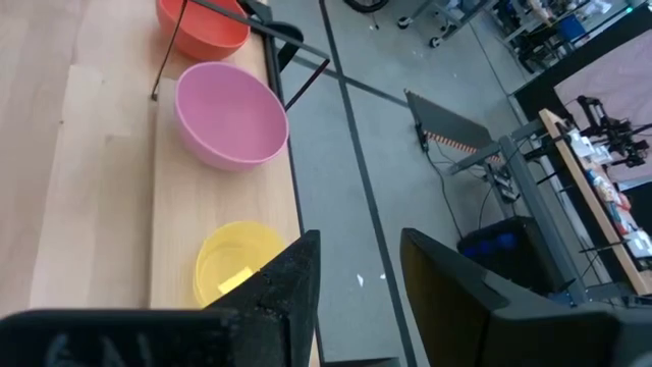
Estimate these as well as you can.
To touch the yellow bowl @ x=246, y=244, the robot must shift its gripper four inches left, six inches down and ten inches forward.
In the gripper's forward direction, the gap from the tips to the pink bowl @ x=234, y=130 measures fifteen inches.
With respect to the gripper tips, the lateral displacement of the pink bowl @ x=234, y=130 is six inches left.
